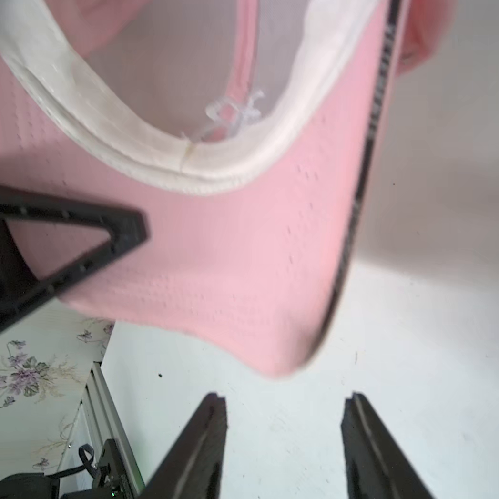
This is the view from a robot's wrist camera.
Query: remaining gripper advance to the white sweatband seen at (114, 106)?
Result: 3.5 in
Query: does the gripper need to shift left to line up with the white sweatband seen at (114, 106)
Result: yep
